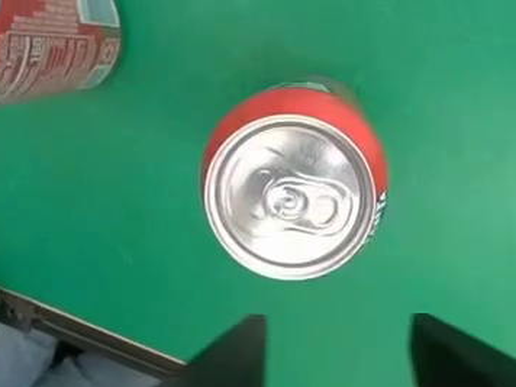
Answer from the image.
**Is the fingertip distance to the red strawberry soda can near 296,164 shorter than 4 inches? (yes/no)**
yes

